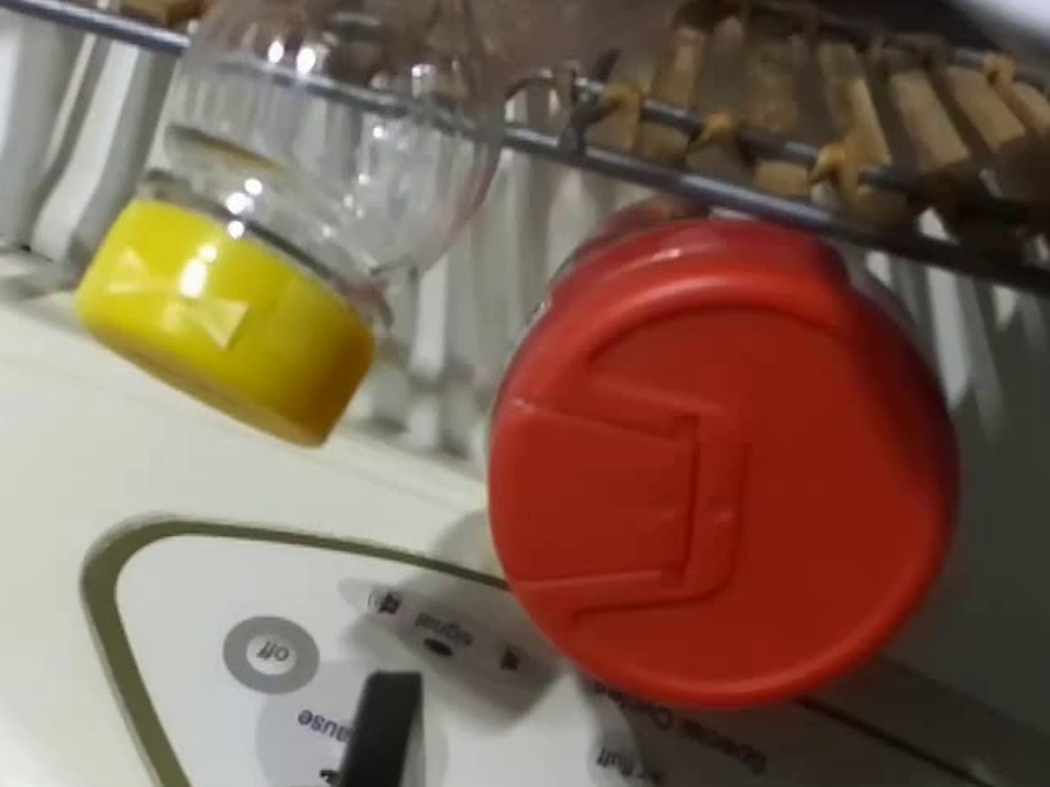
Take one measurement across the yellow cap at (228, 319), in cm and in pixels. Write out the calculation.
Physical size ~ 3.3 cm
Opposite edges: (100, 250), (356, 388)
Apparent size = sqrt((356 - 100)**2 + (388 - 250)**2) = 291 px
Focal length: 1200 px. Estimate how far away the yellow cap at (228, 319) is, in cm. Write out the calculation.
Distance from the camera = focal length * physical size / apparent size = 1200 * 3.3 / 291 = 13.6 cm
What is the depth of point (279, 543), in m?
0.249
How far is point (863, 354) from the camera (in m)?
0.155
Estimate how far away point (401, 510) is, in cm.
26.7
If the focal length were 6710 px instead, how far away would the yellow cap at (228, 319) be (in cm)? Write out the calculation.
Distance from the camera = focal length * physical size / apparent size = 6710 * 3.3 / 291 = 76.1 cm
